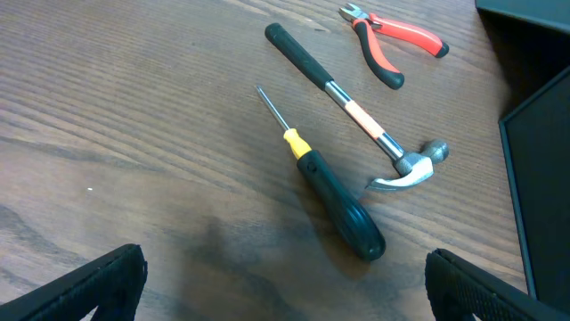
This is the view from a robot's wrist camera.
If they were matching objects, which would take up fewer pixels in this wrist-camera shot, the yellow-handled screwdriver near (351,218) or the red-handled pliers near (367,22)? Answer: The red-handled pliers.
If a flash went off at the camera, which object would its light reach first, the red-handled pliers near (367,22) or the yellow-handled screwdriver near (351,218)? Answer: The yellow-handled screwdriver.
